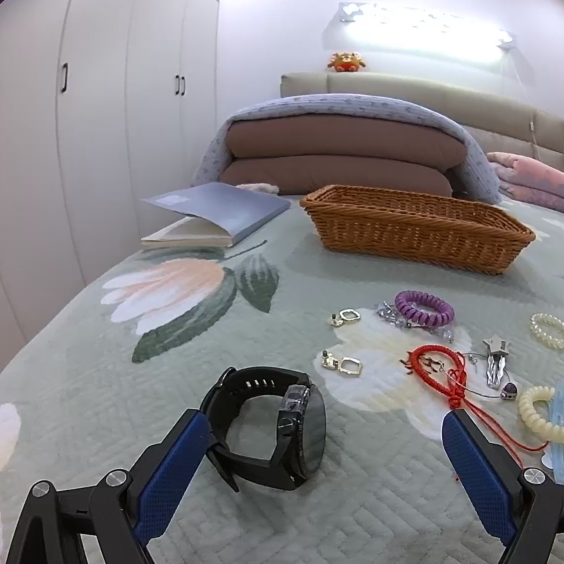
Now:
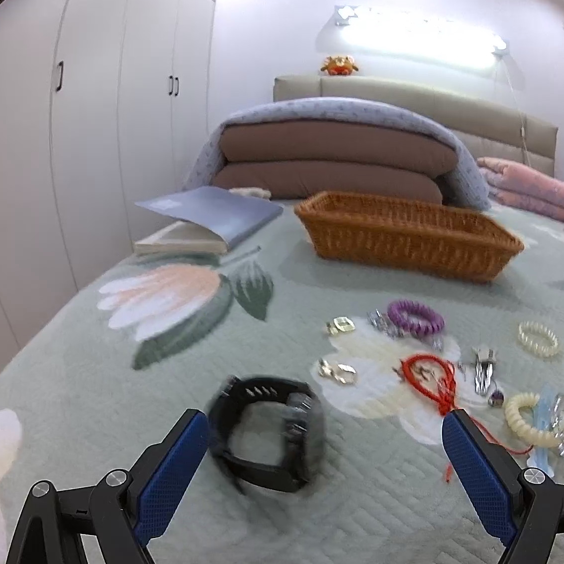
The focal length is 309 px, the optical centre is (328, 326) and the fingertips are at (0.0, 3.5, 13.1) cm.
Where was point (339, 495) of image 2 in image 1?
[340, 493]
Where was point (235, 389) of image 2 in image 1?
[231, 379]
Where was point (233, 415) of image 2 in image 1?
[232, 408]
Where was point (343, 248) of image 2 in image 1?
[350, 240]
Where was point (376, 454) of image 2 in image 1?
[381, 450]
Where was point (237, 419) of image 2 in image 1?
[237, 412]
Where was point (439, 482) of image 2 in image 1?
[450, 480]
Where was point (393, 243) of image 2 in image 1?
[401, 235]
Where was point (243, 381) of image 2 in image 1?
[240, 372]
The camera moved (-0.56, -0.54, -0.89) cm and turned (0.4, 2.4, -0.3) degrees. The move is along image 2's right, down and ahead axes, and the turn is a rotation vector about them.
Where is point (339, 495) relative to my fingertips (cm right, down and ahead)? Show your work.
Match in image 1: (340, 493)
Lens distortion: noticeable, but triangulation still works here
Without the rotation = (340, 493) rotated by (-0.4, -2.4, 0.3) degrees = (326, 496)
Shift in x = 326 − 339 = -13 px
Pixels from centre = 326 − 328 = -2 px
Depth = (focal length × move right − pixels from centre × move ahead) ÷ shift = (309 × (-0.56) − (-2) × (-0.89)) ÷ (-13) = (-173.04 − 1.78) ÷ (-13) = -174.82 ÷ (-13) = 13.4 cm
Right of the camera ≈ 0.5 cm
Down from the camera ≈ 8.2 cm
From the fingertips = (right, down, depth) − fingertips = (0.5, 8.2, 13.4) − (0.0, 3.5, 13.1) = (0.5, 4.7, 0.3) cm
Would closing now pinch that exact spot? no
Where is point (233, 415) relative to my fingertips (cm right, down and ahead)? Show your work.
Match in image 1: (232, 408)
Lens distortion: small
Without the rotation = (232, 408) rotated by (-0.4, -2.4, 0.3) degrees = (217, 411)
Shift in x = 217 − 233 = -16 px
Pixels from centre = 217 − 328 = -111 px
Depth = (focal length × move right − pixels from centre × move ahead) ÷ shift = (309 × (-0.56) − (-111) × (-0.89)) ÷ (-16) = (-173.04 − 98.79) ÷ (-16) = -271.83 ÷ (-16) = 17.0 cm
Right of the camera ≈ -5.6 cm
Down from the camera ≈ 5.2 cm
From the fingertips = (right, down, depth) − fingertips = (-5.6, 5.2, 17.0) − (0.0, 3.5, 13.1) = (-5.6, 1.7, 3.9) cm
Would closing now pinch that exact spot? no
